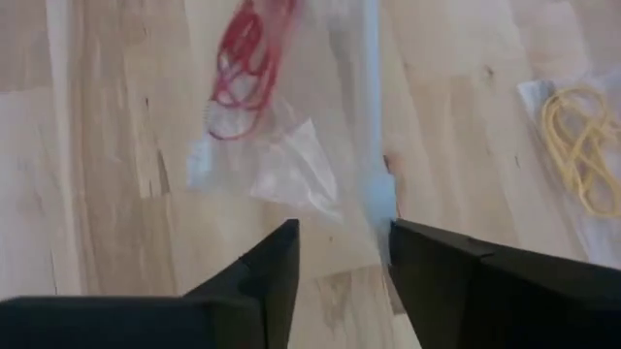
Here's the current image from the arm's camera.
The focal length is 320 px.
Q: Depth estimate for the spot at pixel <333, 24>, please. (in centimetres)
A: 21
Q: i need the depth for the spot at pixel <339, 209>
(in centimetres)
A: 19
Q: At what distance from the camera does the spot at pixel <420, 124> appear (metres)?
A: 0.20
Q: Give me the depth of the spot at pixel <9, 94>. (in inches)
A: 8
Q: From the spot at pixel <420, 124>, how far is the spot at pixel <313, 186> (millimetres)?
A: 80
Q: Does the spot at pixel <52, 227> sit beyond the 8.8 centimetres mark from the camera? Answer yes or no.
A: yes
